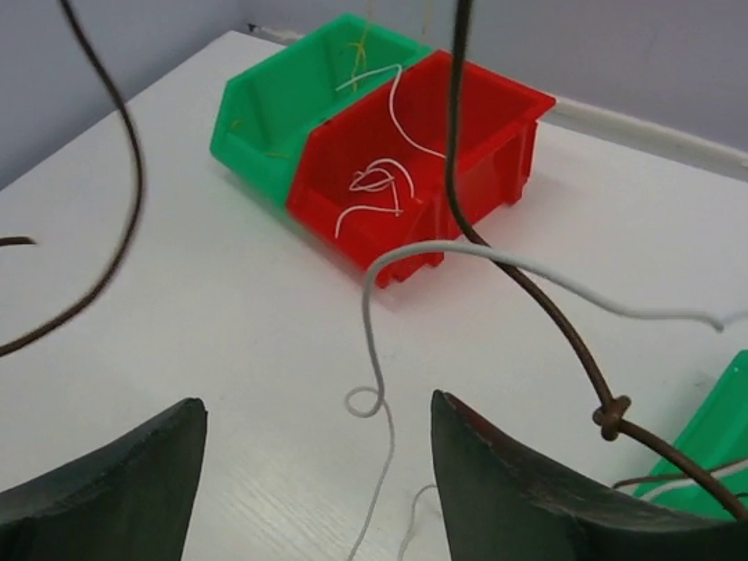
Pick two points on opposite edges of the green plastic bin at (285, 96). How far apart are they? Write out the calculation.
True span ≈ 18.0 cm
Opposite edges: (232, 169), (366, 27)
Apparent span = sqrt((366 - 232)^2 + (169 - 27)^2) = 195 px
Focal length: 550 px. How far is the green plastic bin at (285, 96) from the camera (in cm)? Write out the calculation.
Distance from the camera = focal length * true span / apparent span = 550 * 18.0 / 195 = 50.8 cm
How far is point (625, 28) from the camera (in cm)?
44.8
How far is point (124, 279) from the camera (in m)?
0.47
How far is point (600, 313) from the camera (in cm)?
37.6
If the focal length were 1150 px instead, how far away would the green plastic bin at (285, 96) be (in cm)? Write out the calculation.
Distance from the camera = focal length * true span / apparent span = 1150 * 18.0 / 195 = 106.2 cm
